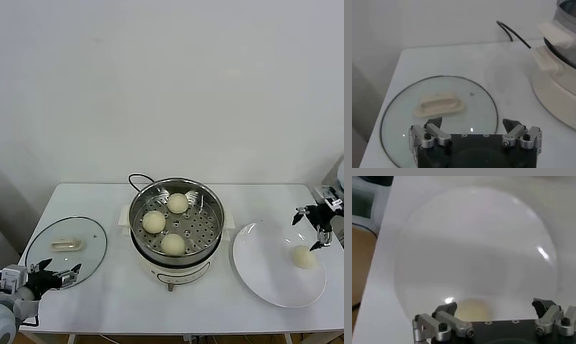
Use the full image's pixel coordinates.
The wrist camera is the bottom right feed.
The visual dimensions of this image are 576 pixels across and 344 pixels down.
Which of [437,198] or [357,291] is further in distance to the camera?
[357,291]

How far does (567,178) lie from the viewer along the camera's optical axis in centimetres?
38.6

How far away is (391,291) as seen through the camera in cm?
37.7

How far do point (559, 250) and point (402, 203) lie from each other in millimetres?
335

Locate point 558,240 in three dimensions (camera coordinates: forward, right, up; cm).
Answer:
(37.5, 20.1, 4.0)

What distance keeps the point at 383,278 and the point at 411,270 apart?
57 mm

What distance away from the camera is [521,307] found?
0.363 metres

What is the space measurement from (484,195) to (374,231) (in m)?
0.715

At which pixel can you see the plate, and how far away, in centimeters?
(473, 250), 37.4 centimeters

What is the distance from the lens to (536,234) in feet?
1.184

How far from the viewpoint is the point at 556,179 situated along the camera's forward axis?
1.268 feet

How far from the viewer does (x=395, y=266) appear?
1.204 ft

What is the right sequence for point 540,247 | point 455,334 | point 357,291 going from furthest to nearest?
point 357,291 > point 540,247 > point 455,334

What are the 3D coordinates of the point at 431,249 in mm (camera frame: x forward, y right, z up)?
(374, -62, 20)

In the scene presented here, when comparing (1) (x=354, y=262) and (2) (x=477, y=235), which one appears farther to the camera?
(1) (x=354, y=262)

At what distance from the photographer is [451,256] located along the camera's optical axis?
375 mm

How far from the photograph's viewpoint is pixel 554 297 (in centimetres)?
36.2

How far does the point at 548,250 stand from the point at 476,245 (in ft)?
0.477
